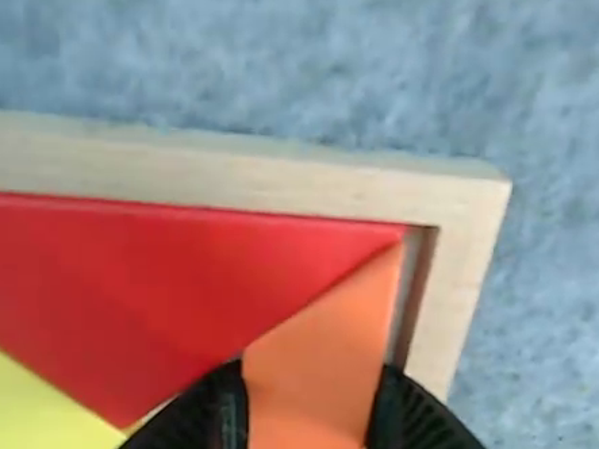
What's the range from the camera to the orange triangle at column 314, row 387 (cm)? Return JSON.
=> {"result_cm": 11.1}
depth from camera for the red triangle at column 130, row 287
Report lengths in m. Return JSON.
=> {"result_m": 0.101}
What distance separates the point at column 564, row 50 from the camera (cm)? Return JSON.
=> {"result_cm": 8.7}
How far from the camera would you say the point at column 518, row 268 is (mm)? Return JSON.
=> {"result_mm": 106}
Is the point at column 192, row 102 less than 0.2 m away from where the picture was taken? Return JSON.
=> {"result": true}
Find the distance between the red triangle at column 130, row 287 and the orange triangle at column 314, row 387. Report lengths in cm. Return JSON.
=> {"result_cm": 3.8}
